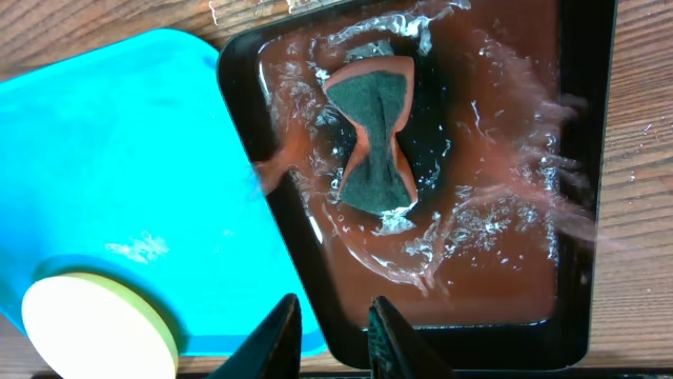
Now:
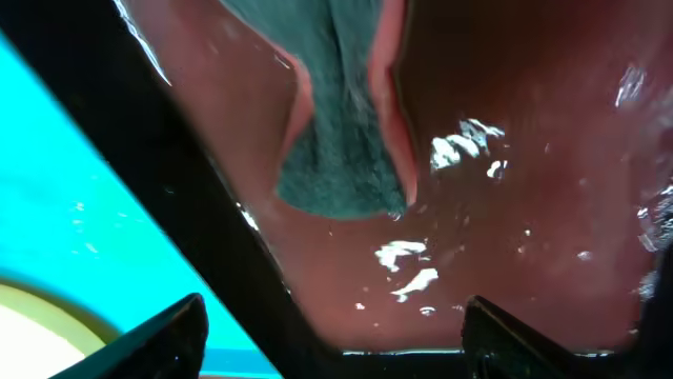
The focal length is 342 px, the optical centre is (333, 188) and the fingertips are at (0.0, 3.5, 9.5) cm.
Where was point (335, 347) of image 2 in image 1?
[354, 325]
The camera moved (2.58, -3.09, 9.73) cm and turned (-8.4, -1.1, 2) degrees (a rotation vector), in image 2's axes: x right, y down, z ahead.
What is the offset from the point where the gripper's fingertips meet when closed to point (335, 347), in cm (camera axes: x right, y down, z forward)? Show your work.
Same point in image 1: (354, 325)
Lens distortion: small
With the camera's turn undone = (354, 325) rotated by (8.4, 1.1, -2) degrees = (363, 269)
Disparity in y = 269 − 347 = -78 px
Pixels from centre = 269 − 188 = 81 px
Depth = (focal length × move down − pixels from centre × move ahead) / disparity = (342 × (-3.09) − 81 × 9.73) / (-78) = (-1056.78 − 788.13) / (-78) = -1844.91 / (-78) = 23.7 cm
Right of the camera = (x − centre x) × depth / focal length = (335 − 333) × 23.7 / 342 = 0.1 cm
Down from the camera = (y − centre y) × depth / focal length = (347 − 188) × 23.7 / 342 = 11.0 cm
From the fingertips = (right, down, depth) − fingertips = (0.1, 11.0, 23.7) − (0.0, 3.5, 9.5) = (0.1, 7.5, 14.2) cm
Would closing now pinch that exact spot? no
